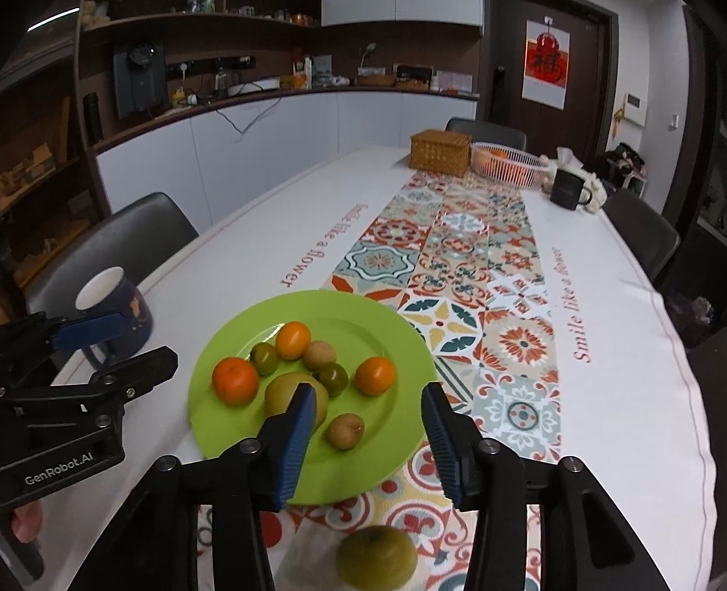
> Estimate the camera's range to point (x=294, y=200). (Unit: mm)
598 mm
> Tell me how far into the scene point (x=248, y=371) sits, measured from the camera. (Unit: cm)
22.5 cm
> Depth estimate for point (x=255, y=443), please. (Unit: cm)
7.7 cm
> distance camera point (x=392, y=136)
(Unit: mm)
1717 mm
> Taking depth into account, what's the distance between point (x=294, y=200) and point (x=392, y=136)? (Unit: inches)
56.5 in
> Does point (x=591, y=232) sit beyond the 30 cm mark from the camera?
Yes
